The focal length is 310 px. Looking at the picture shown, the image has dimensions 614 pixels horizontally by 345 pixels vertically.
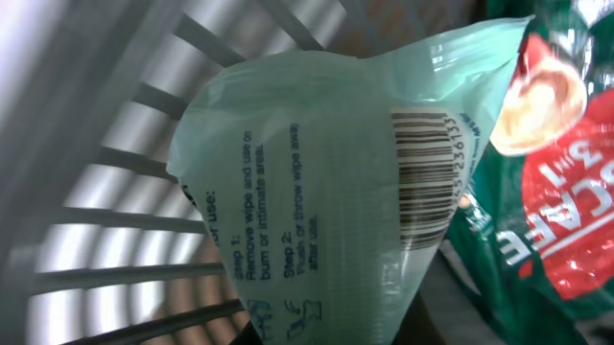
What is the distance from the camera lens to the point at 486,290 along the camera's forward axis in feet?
0.63

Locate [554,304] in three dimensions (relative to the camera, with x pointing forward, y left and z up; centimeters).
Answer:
(19.4, -15.4, -8.3)

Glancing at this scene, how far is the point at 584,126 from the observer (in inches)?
6.77

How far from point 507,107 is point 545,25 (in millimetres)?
45

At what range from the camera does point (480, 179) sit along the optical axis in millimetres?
181

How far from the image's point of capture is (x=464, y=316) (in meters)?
0.24

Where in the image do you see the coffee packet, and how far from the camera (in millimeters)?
[561,193], 179 millimeters

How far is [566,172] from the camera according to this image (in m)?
0.18

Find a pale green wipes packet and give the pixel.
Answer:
(326, 182)

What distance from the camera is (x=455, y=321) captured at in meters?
0.24

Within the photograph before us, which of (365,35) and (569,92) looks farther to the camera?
(365,35)

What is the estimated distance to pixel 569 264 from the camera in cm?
18.6

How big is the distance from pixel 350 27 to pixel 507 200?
5.86 inches

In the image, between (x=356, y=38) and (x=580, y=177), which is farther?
(x=356, y=38)

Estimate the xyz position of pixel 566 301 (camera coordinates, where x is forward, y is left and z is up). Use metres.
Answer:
(0.194, -0.161, -0.081)

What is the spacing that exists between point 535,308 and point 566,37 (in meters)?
0.16

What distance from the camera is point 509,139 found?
181 mm
